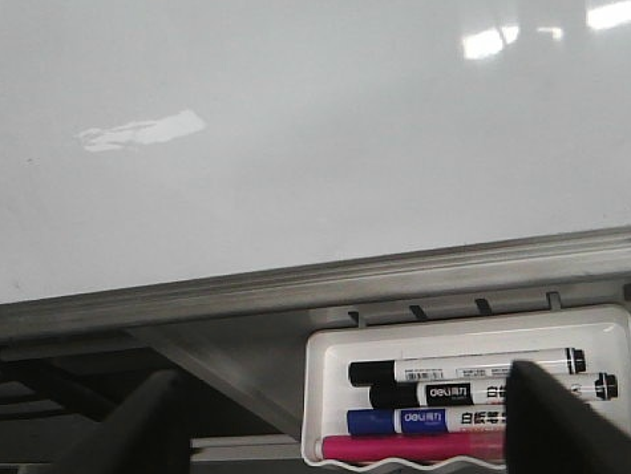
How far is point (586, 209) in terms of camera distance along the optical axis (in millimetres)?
239

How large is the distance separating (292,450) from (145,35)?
539mm

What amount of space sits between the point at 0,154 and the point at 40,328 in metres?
0.091

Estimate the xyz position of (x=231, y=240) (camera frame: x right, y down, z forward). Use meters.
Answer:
(-0.038, 0.002, 0.295)

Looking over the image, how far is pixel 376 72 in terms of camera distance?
9.67 inches

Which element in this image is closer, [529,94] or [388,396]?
[529,94]

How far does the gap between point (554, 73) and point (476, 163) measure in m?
0.042

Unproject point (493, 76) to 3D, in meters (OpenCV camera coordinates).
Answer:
(0.064, -0.058, 0.233)

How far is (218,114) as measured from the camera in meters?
0.273

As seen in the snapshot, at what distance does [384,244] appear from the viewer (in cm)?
27.1

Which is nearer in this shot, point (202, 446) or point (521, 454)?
point (521, 454)

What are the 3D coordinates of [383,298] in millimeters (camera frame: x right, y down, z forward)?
(29, 26, 276)

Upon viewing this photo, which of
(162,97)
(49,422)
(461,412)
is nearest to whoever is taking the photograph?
(162,97)

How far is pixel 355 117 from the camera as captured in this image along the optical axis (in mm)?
255

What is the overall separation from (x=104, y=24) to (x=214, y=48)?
5.0 centimetres

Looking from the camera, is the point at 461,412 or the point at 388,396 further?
the point at 388,396

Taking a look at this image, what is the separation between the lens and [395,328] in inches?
16.51

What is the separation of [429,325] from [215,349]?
16.5 centimetres

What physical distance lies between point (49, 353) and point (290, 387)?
18.7 centimetres

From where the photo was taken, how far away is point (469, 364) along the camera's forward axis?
397 millimetres

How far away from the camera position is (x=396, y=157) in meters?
0.255

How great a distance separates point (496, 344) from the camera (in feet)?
1.290

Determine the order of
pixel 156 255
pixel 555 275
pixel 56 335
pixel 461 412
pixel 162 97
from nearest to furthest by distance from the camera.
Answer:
pixel 555 275 < pixel 162 97 < pixel 156 255 < pixel 56 335 < pixel 461 412
